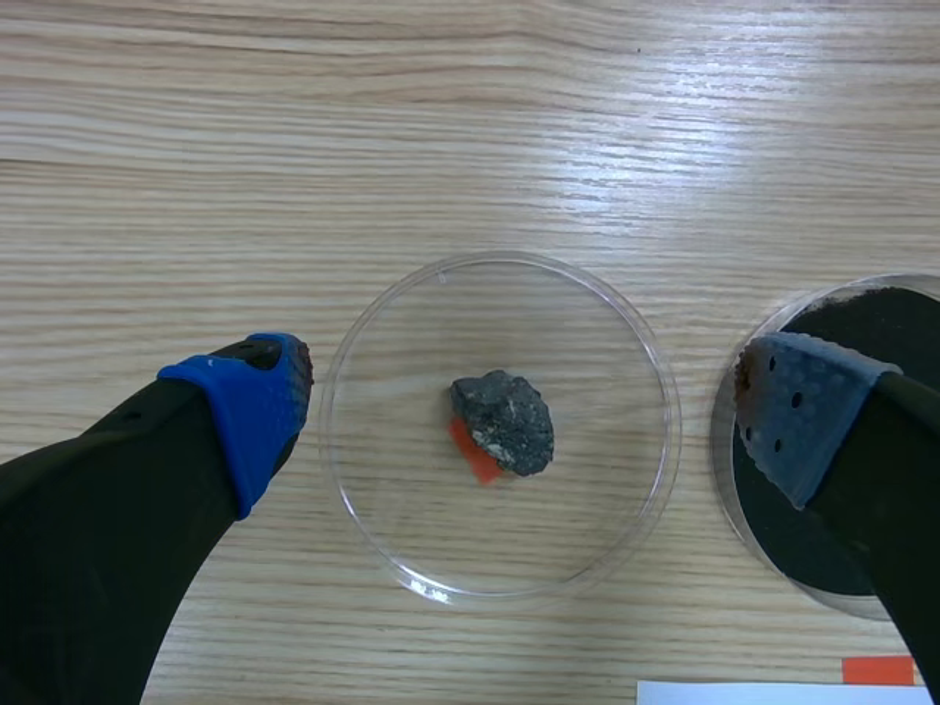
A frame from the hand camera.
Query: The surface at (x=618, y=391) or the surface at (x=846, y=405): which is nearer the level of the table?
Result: The surface at (x=618, y=391) is lower.
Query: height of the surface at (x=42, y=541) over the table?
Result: Its height is 9.8 centimetres.
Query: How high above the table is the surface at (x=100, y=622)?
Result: It's 9.0 centimetres up.
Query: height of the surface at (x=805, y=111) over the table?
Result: It's 0.0 centimetres up.
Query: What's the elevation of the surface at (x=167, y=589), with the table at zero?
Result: It's 7.7 centimetres up.
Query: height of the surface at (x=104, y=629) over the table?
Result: It's 8.9 centimetres up.
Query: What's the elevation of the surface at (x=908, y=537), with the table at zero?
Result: It's 8.4 centimetres up.
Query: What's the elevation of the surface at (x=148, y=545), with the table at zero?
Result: Its height is 8.1 centimetres.
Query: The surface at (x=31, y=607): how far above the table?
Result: Its height is 9.9 centimetres.
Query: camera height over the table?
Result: It's 15.7 centimetres up.
